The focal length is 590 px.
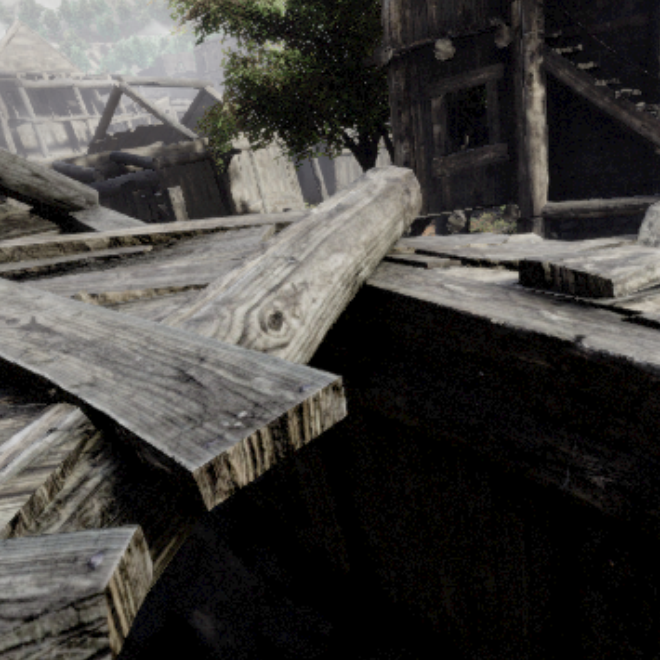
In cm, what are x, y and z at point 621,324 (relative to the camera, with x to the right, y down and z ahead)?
(117, -2, 232)

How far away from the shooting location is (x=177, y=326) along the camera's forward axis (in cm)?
173

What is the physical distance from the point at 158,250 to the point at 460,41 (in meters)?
8.58

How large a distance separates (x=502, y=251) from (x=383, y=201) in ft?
2.49

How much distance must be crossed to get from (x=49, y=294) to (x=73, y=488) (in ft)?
4.13

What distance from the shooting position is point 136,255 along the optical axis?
11.9 feet

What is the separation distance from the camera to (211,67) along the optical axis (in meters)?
70.4

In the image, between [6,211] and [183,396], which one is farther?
[6,211]

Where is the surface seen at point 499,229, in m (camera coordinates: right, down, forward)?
(6.66, -3.80, 23.37)

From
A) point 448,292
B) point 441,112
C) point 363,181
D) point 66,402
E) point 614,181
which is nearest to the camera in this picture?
point 66,402

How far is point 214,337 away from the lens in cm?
172

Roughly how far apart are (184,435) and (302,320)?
0.97m

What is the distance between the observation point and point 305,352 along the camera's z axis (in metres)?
2.06

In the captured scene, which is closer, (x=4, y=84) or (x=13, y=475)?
(x=13, y=475)

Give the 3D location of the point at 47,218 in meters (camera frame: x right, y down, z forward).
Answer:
(-3.11, -1.19, 7.03)

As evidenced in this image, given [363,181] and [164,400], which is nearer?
[164,400]

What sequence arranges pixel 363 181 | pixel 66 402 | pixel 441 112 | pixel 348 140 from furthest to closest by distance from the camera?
pixel 348 140 > pixel 441 112 > pixel 363 181 > pixel 66 402

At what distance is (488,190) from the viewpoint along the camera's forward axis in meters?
10.9

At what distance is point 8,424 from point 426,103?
10604 millimetres

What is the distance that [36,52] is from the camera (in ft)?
147

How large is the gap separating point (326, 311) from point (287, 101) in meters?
14.8

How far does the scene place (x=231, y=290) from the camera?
197 cm

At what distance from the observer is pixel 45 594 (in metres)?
0.78
